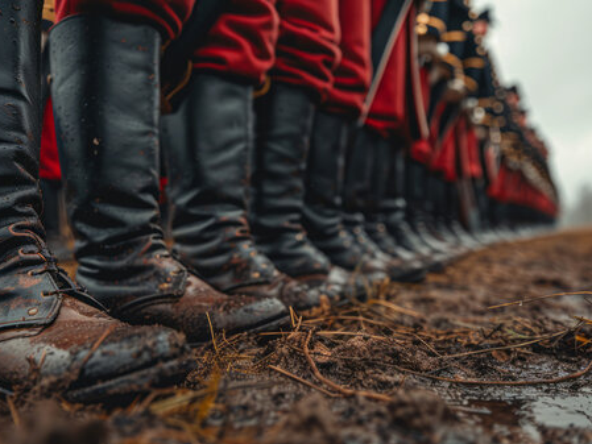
The boot sole near (82, 393) is at a depth of 0.432 meters.
The point at (36, 339) is at a depth of 0.471 meters.
The muddy boot near (129, 183) is at a depth of 0.636 meters.
